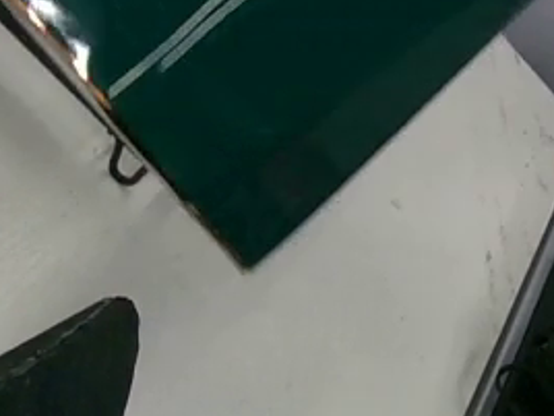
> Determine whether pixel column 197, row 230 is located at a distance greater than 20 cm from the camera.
Yes.
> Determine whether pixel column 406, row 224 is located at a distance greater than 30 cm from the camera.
Yes.
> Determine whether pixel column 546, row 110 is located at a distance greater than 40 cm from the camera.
Yes.
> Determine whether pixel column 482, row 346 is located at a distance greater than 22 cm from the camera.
Yes.
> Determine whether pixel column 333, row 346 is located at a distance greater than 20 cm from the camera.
Yes.
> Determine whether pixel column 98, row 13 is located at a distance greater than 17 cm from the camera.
No.
